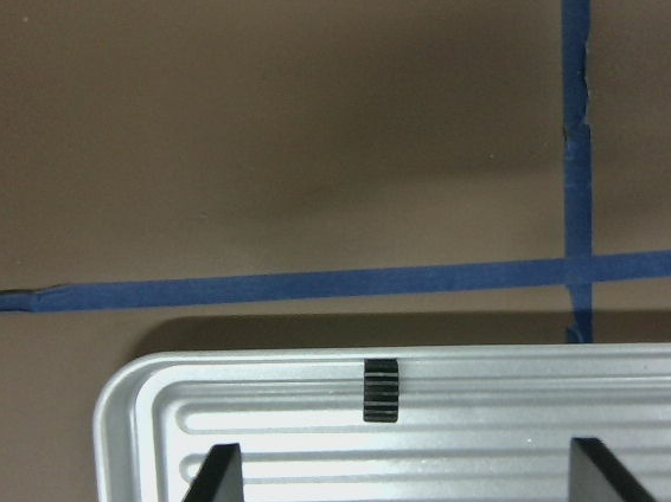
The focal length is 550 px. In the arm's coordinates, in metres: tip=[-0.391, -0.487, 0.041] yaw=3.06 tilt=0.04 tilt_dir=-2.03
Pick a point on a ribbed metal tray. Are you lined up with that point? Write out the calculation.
Ribbed metal tray: pixel (471, 463)
Spot straight below the gripper: (395, 418)
Error right in the image ≈ 0.030 m
Error up in the image ≈ -0.026 m
Image right, in the arm's axes = (cos(yaw), sin(yaw)) = (cos(3.06), sin(3.06)) = (-0.997, 0.082)
Image up, in the arm's axes = (-sin(yaw), cos(yaw)) = (-0.082, -0.997)
Move = error right × image right + error up × image up = 0.030 × (-0.997, 0.082) + (-0.026) × (-0.082, -0.997) = (-0.028, 0.028) m
Goal = tip + move = (-0.391, -0.487) + (-0.028, 0.028) = (-0.419, -0.459) m
Distance to move = √((-0.028)² + 0.028²) = 0.040 m
Lined up (within 0.02 m)? 0.040 ≥ 0.02, so no
